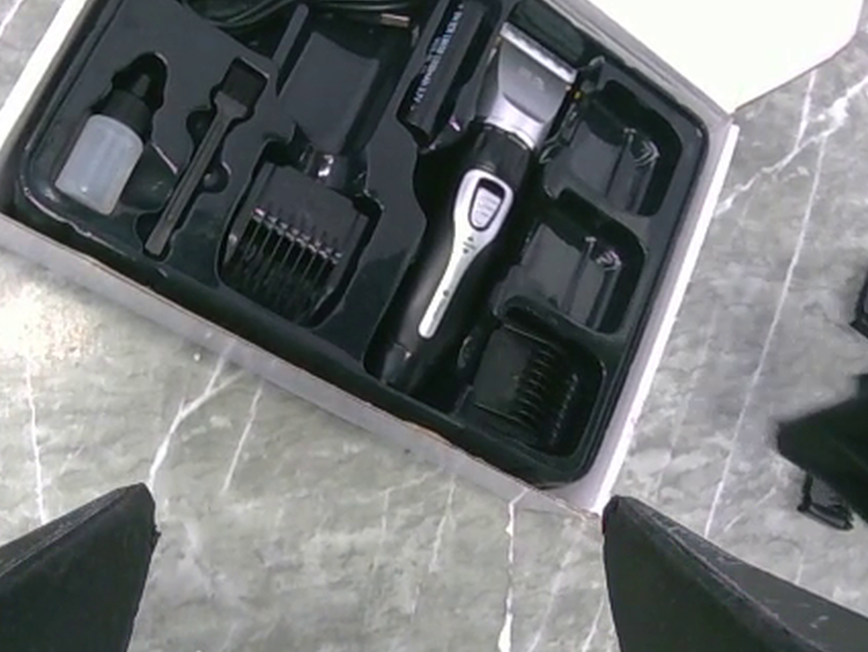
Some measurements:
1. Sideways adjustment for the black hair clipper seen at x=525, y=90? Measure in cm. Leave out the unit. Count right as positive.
5.6
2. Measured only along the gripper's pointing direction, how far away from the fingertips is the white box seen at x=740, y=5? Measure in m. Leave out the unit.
0.324
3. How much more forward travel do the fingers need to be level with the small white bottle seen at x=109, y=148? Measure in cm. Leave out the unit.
17.0
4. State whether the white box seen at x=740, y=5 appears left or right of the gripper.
right
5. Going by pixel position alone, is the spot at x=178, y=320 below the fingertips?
no
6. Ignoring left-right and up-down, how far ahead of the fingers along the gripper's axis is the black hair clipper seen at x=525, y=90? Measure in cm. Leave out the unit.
26.0
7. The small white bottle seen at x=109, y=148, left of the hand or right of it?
left
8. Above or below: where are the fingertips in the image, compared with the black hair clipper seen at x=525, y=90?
below
